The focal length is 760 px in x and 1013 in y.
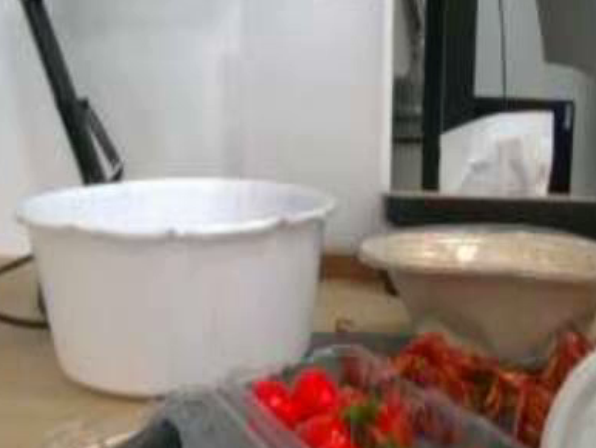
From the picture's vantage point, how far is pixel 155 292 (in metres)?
0.49

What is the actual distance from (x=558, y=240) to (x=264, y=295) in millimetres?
255

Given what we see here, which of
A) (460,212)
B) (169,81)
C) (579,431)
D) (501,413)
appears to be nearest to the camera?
(579,431)

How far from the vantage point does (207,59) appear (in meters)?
0.85

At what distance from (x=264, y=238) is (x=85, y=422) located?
140mm

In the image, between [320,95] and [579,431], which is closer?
[579,431]

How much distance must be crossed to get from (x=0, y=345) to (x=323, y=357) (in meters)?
0.28

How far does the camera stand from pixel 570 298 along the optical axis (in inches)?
19.38

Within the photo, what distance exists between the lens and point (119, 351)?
502mm

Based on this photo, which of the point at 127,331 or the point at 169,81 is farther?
the point at 169,81

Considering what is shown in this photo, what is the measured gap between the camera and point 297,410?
0.43 meters

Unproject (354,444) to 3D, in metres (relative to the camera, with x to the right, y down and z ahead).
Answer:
(0.031, 0.085, 0.380)

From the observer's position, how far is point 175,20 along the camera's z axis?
0.85 m

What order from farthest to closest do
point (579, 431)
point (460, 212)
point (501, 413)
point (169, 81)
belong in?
point (169, 81), point (460, 212), point (501, 413), point (579, 431)

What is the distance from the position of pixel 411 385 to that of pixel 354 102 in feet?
1.30

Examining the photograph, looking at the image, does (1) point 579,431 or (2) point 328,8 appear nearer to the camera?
(1) point 579,431

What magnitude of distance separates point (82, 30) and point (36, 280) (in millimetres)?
210

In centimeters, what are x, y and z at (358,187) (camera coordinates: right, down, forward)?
(6.9, -2.6, 80.2)

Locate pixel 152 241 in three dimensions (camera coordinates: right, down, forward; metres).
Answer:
(-0.084, 0.010, 0.476)

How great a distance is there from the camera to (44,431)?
46.8cm

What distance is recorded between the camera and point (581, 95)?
262.9cm

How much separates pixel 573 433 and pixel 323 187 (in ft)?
1.76

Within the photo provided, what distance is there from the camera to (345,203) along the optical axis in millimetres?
805
